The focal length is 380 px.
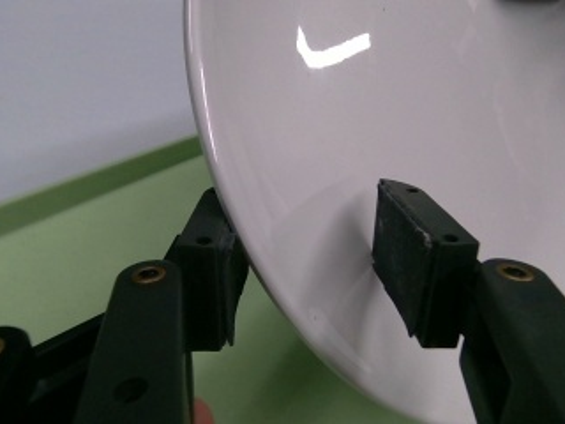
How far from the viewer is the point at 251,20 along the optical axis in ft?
0.333

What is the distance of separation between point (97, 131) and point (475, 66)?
201 millimetres

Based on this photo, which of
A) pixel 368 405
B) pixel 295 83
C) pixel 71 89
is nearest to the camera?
pixel 295 83

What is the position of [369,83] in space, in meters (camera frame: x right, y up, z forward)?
(0.031, 0.045, 0.135)

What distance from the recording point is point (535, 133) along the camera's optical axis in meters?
0.180

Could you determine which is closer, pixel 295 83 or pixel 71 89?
pixel 295 83

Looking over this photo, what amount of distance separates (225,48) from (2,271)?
0.123m

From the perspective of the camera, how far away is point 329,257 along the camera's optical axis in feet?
0.334

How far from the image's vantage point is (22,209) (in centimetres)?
15.8

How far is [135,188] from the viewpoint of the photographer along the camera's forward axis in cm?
19.7

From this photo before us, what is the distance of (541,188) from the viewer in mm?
174

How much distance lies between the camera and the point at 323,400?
15.7cm

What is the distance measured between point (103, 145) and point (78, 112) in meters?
0.032

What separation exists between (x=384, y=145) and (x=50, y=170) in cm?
16.1

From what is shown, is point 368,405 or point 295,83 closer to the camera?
point 295,83

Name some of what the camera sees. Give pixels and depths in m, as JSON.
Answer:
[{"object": "tray", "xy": [45, 265], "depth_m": 0.153}]

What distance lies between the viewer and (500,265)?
7.4cm

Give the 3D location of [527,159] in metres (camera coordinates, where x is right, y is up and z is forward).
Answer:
(0.113, 0.024, 0.175)
